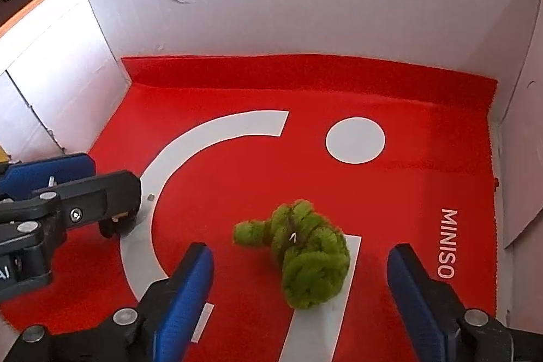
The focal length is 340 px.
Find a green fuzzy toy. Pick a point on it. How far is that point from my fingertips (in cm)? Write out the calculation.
Where the fingertips would meet: pixel (301, 256), depth: about 12.9 cm
Green fuzzy toy: pixel (311, 252), depth: about 12.1 cm
Ahead = object depth - fingertip depth = 12.1 - 12.9 = -0.8 cm
Right of the fingertips: about 0.4 cm
Down from the fingertips: about -0.4 cm
Distance = sqrt(ahead^2 + right^2 + down^2) = sqrt((-0.8)^2 + 0.4^2 + (-0.4)^2) = 1.0 cm
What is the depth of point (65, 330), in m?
0.13
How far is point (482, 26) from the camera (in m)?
0.14
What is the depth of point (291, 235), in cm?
12.8
